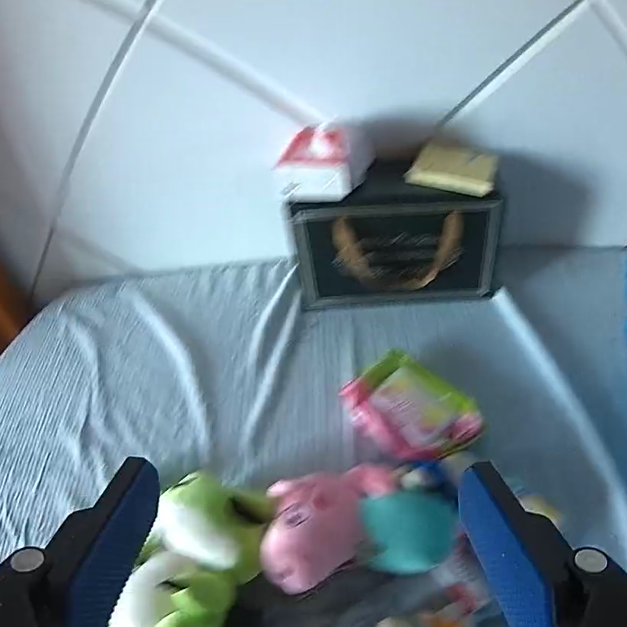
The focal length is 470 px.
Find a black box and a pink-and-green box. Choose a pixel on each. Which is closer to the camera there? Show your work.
Black box: pixel (398, 252), depth ≈ 61.1 cm
Pink-and-green box: pixel (412, 412), depth ≈ 51.4 cm
Compare the depths: 51.4 < 61.1
Answer: pink-and-green box
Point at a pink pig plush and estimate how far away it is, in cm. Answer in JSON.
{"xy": [313, 526], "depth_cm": 36.9}
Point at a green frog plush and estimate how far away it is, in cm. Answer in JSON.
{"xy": [192, 557], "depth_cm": 38.3}
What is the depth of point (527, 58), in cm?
49.5
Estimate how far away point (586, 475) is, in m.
0.45
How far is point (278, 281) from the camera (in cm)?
74.1
